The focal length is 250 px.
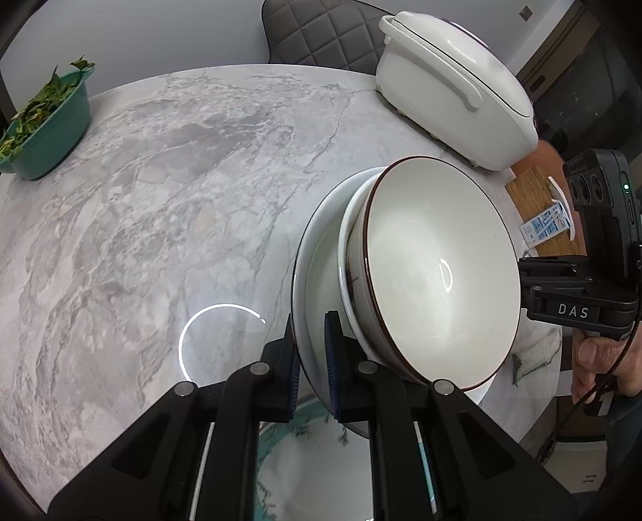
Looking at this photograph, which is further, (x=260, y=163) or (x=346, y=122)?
(x=346, y=122)

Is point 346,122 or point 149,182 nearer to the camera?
point 149,182

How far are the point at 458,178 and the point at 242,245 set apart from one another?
0.198 meters

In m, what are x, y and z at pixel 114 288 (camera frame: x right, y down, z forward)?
(-0.202, 0.031, 0.190)

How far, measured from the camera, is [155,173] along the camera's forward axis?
0.796 ft

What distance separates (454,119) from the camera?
30.4 cm

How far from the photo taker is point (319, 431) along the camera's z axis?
0.599 feet

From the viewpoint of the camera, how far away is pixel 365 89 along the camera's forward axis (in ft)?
1.327

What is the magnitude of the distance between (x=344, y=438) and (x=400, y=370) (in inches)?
6.62

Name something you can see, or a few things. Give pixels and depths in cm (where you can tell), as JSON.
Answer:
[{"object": "marble table", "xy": [160, 200], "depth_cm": 23.3}, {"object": "teal-patterned plate", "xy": [297, 453], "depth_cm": 17.4}, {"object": "white plate", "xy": [316, 256], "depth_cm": 12.1}, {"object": "top bowl", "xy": [437, 273], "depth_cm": 14.7}, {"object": "wooden board", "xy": [533, 209]}, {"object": "white rice cooker", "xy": [453, 108], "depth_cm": 28.6}]

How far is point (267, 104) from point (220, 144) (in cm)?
11.2

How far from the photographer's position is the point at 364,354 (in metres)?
0.088

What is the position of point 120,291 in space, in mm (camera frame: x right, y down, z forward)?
(-193, 34, 191)

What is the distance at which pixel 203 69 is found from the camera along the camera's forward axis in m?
0.333

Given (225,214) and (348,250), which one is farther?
(225,214)

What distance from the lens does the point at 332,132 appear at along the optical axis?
32.8cm

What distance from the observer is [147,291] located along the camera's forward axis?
7.86 inches

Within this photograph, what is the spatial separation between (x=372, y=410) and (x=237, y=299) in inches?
7.11
